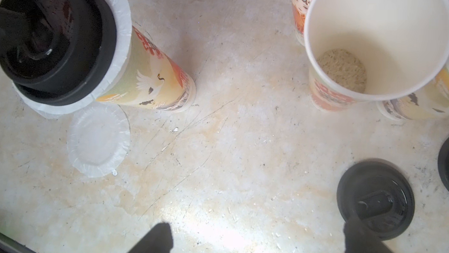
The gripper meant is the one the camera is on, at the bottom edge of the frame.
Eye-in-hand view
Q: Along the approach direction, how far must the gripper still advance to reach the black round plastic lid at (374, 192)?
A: 13.8 cm
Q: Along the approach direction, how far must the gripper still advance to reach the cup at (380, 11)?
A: 12.1 cm
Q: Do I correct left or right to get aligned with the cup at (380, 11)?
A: right
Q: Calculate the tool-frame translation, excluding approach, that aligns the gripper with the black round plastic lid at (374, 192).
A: right by 14.5 cm, then down by 10.8 cm
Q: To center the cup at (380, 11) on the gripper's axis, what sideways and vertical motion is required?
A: right by 9.5 cm, then up by 8.2 cm
